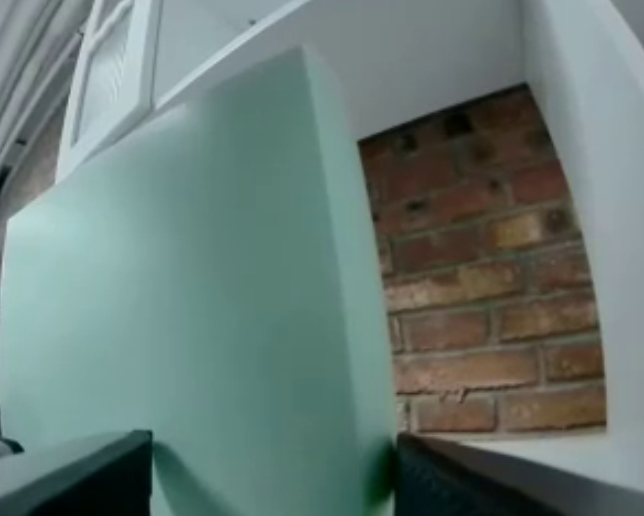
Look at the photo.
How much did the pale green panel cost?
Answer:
I can't tell its price from the photo.
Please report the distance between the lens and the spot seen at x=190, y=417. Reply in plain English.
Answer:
Looking through the camera, the spot seen at x=190, y=417 is about 3.4 in away.
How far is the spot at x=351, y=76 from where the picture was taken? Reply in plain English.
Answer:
In this image, the depth of the spot at x=351, y=76 is roughly 14.1 in.
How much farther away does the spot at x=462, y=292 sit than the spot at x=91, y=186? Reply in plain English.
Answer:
Depth-wise, the spot at x=462, y=292 exceeds the spot at x=91, y=186 by 13.5 in.
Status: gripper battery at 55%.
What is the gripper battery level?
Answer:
The gripper battery is at 55%.
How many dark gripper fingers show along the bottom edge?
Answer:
There are two dark gripper fingers.
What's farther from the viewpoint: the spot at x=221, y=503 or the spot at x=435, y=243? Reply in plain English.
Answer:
Comparing the spot at x=221, y=503 with the spot at x=435, y=243, the object at greater depth is the spot at x=435, y=243.
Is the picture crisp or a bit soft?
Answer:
A bit soft.
